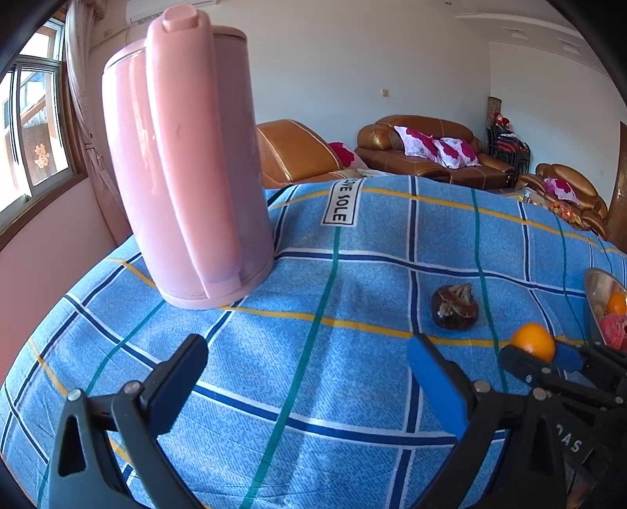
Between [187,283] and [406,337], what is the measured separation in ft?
0.59

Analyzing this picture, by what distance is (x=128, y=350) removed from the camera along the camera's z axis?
0.16 meters

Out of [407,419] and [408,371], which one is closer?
[407,419]

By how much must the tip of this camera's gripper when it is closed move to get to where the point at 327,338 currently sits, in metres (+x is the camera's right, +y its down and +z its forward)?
(0.015, 0.016, 0.038)

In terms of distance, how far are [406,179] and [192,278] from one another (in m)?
0.25

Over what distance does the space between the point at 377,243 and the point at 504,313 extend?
14.8 cm

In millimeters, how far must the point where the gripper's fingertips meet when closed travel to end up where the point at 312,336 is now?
42

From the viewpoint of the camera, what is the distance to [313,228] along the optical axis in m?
0.25

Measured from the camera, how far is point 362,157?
2.18 meters

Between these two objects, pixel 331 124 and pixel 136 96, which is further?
pixel 331 124

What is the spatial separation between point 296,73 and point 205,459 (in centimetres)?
251.5

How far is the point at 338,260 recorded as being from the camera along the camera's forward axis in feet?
0.76

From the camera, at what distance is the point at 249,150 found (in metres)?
0.17

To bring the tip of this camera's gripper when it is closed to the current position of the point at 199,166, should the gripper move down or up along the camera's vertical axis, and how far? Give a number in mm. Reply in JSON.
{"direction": "up", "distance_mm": 77}

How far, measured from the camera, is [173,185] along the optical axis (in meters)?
0.09

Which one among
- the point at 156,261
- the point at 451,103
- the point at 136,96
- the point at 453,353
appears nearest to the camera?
the point at 136,96

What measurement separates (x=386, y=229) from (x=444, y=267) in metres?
0.07

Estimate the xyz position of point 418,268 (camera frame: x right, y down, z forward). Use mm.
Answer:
(108, 0, 215)

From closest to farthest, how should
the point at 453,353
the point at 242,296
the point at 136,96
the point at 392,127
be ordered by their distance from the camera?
1. the point at 136,96
2. the point at 453,353
3. the point at 242,296
4. the point at 392,127

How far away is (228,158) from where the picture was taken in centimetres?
14.5

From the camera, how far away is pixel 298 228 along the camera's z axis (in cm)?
26.2

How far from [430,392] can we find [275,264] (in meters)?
0.20

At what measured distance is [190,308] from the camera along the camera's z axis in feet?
0.67

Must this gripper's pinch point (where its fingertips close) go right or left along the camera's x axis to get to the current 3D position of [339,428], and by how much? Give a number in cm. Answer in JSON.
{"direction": "right", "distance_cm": 1.9}

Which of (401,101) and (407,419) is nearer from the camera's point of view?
(407,419)

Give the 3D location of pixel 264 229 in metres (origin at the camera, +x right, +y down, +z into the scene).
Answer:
(-0.040, -0.036, 0.221)

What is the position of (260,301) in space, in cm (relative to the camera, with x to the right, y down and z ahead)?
(-4.2, 3.0, 21.0)
